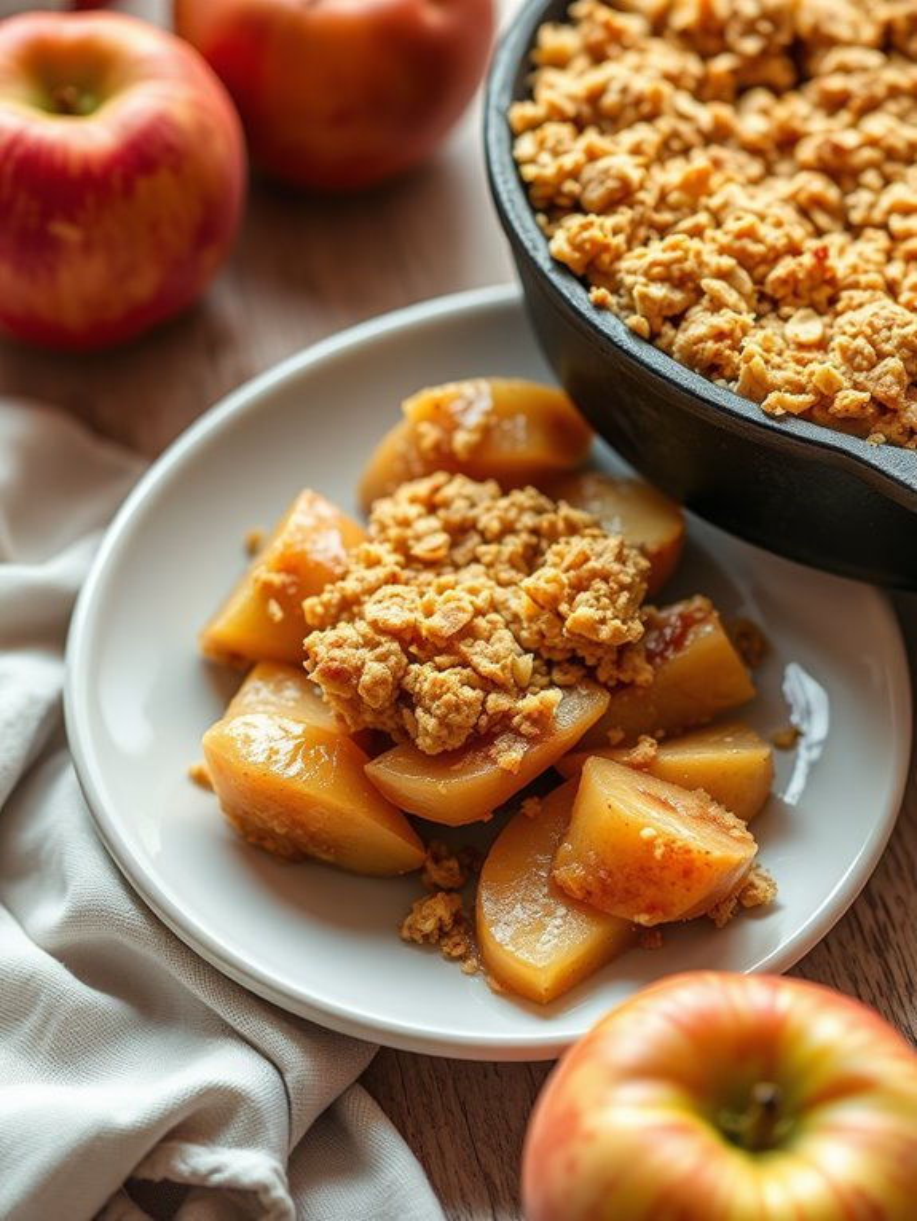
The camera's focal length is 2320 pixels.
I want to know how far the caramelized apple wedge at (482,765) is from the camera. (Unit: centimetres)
Depth: 58.0 centimeters.

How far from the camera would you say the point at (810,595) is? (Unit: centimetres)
Looks like 64.3 centimeters.

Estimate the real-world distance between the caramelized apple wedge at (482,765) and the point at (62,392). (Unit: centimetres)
~23.4 centimeters

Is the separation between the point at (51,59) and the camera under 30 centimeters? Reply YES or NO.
NO

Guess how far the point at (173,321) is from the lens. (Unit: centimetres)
About 75.8 centimeters from the camera.

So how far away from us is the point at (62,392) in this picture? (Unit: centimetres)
The point at (62,392) sits about 74.0 centimeters away.

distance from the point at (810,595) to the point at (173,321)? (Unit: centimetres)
Roughly 24.1 centimeters in a straight line.

